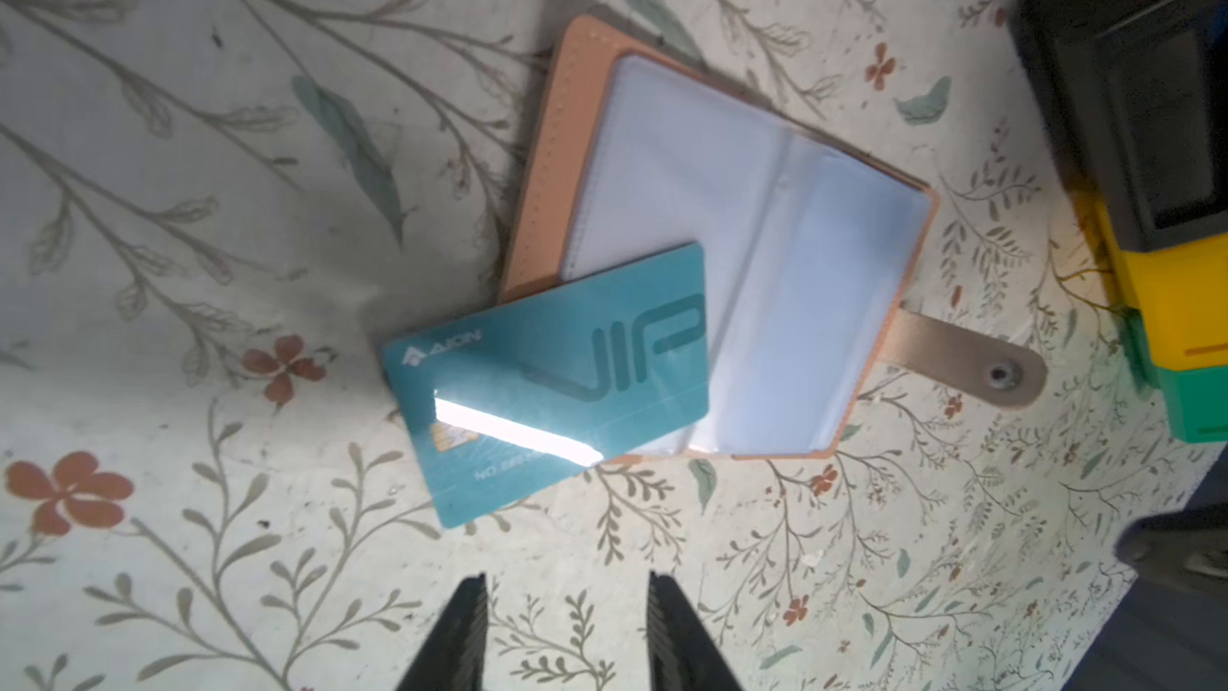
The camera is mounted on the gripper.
The longest visible dimension of the teal credit card is 8.5cm.
